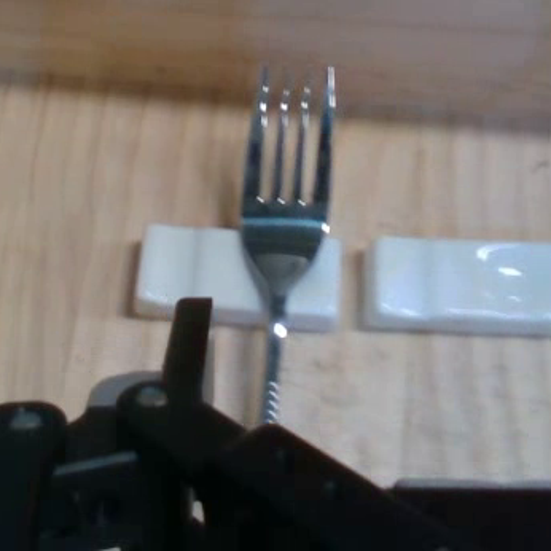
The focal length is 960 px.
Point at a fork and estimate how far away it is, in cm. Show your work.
Location: (284, 228)
Endpoints: (242, 242), (318, 246)
Apparent span = √((318 − 242)² + (246 − 242)²) = 76 px
Physical span ≈ 2.8 cm
Distance from the camera = focal length × physical span ÷ apparent span = 960 × 2.8 ÷ 76 = 35.4 cm
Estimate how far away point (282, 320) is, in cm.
34.6
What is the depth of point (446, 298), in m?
0.35
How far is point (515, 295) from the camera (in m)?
0.35
